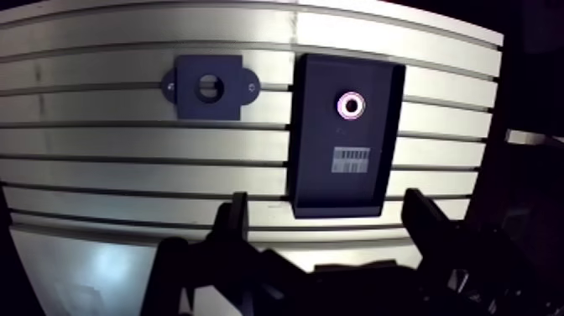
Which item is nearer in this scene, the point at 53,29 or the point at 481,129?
the point at 53,29

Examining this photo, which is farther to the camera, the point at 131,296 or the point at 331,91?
the point at 131,296

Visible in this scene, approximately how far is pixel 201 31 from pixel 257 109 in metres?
0.118

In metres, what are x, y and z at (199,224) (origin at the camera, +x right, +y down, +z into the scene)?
(-0.102, 0.092, 0.455)

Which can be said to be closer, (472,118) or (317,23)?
(317,23)

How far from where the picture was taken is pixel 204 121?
1.304 ft

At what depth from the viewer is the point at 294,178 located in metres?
0.412

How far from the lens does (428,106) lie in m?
0.407

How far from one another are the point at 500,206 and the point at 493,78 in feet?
5.756

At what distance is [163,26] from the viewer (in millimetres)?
346

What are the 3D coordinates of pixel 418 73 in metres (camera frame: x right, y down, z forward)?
(0.199, -0.118, 0.389)

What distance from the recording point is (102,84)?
1.208ft

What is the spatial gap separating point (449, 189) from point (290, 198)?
0.263 meters

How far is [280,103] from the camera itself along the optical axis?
393 mm

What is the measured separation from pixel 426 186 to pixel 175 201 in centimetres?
37.3

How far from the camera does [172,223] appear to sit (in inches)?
17.69

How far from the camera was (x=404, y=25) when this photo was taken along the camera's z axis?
1.214 ft

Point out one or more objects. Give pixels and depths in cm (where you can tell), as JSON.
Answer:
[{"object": "white barcode label", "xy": [352, 160], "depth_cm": 42.1}, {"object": "small metal ring bearing", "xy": [351, 105]}, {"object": "dark blue housing", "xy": [210, 86], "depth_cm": 37.3}, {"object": "dark rectangular tray", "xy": [315, 181], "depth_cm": 42.8}]
